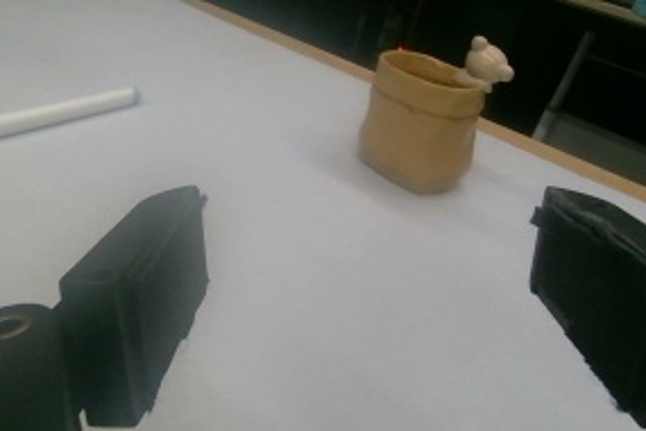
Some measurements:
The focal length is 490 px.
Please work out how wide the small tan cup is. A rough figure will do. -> 8cm
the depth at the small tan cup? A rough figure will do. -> 33cm
